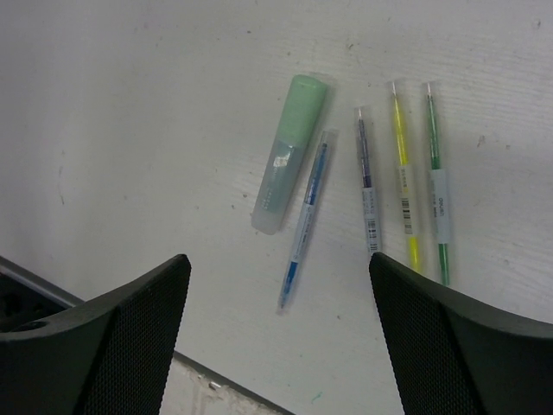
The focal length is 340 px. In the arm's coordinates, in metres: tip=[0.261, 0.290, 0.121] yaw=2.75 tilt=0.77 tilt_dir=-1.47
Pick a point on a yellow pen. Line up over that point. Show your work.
Yellow pen: pixel (403, 173)
Spot straight below the gripper: (345, 207)
Error right in the image: about 0.040 m
Error up in the image: about 0.027 m
Image right, in the arm's axes = (cos(yaw), sin(yaw)) = (cos(2.75), sin(2.75)) = (-0.924, 0.382)
Image up, in the arm's axes = (-sin(yaw), cos(yaw)) = (-0.382, -0.924)
Move = error right * image right + error up * image up = 0.040 * (-0.924, 0.382) + 0.027 * (-0.382, -0.924) = (-0.047, -0.010) m
New position = tip + move = (0.261, 0.290) + (-0.047, -0.010) = (0.214, 0.280) m
Distance to move = sqrt((-0.047)^2 + (-0.010)^2) = 0.048 m
Lined up to begin with (within 0.02 m)? 0.048 >= 0.02, so no
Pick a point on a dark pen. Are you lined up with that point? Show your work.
Dark pen: pixel (367, 177)
Spot straight below the gripper: (345, 207)
Error right in the image: about 0.016 m
Error up in the image: about 0.023 m
Image right, in the arm's axes = (cos(yaw), sin(yaw)) = (cos(2.75), sin(2.75)) = (-0.924, 0.382)
Image up, in the arm's axes = (-sin(yaw), cos(yaw)) = (-0.382, -0.924)
Move = error right * image right + error up * image up = 0.016 * (-0.924, 0.382) + 0.023 * (-0.382, -0.924) = (-0.024, -0.015) m
New position = tip + move = (0.261, 0.290) + (-0.024, -0.015) = (0.237, 0.275) m
Distance to move = sqrt((-0.024)^2 + (-0.015)^2) = 0.028 m
Lined up (within 0.02 m)? 0.028 >= 0.02, so no
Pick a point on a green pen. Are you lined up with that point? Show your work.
Green pen: pixel (436, 181)
Spot straight below the gripper: (345, 207)
Error right in the image: about 0.060 m
Error up in the image: about 0.023 m
Image right, in the arm's axes = (cos(yaw), sin(yaw)) = (cos(2.75), sin(2.75)) = (-0.924, 0.382)
Image up, in the arm's axes = (-sin(yaw), cos(yaw)) = (-0.382, -0.924)
Move = error right * image right + error up * image up = 0.060 * (-0.924, 0.382) + 0.023 * (-0.382, -0.924) = (-0.064, 0.002) m
New position = tip + move = (0.261, 0.290) + (-0.064, 0.002) = (0.197, 0.292) m
Distance to move = sqrt((-0.064)^2 + 0.002^2) = 0.064 m
Lined up (within 0.02 m)? 0.064 >= 0.02, so no
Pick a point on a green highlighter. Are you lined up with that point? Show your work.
Green highlighter: pixel (289, 155)
Spot straight below the gripper: (345, 207)
Error right in the image: about -0.037 m
Error up in the image: about 0.038 m
Image right, in the arm's axes = (cos(yaw), sin(yaw)) = (cos(2.75), sin(2.75)) = (-0.924, 0.382)
Image up, in the arm's axes = (-sin(yaw), cos(yaw)) = (-0.382, -0.924)
Move = error right * image right + error up * image up = -0.037 * (-0.924, 0.382) + 0.038 * (-0.382, -0.924) = (0.020, -0.049) m
New position = tip + move = (0.261, 0.290) + (0.020, -0.049) = (0.281, 0.241) m
Distance to move = sqrt(0.020^2 + (-0.049)^2) = 0.053 m
Lined up (within 0.02 m)? 0.053 >= 0.02, so no
